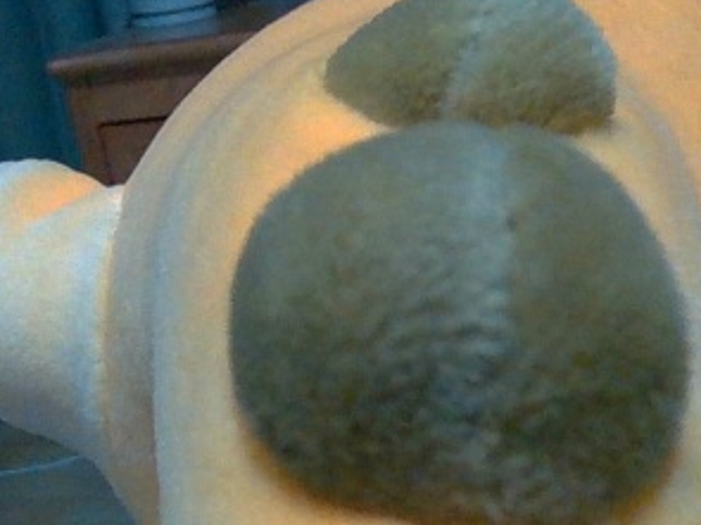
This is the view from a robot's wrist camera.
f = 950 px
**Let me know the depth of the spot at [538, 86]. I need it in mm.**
64

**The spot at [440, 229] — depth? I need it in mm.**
56

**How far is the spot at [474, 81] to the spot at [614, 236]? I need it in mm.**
14

